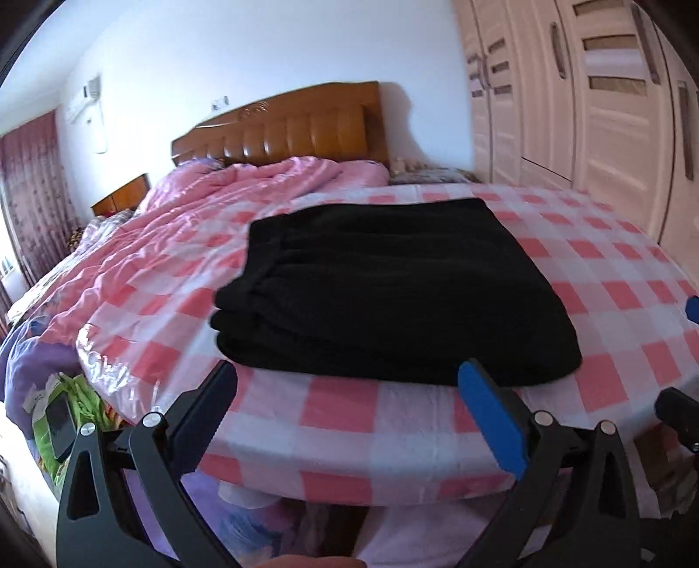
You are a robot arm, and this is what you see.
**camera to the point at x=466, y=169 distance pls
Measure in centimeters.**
167.4cm.

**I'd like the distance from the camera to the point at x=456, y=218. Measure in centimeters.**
29.8cm.

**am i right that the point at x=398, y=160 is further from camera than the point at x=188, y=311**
Yes.

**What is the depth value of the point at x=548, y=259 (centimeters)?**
29.1cm.

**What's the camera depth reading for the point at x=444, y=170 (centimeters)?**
159.6cm.

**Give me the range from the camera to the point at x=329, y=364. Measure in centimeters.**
20.3cm.

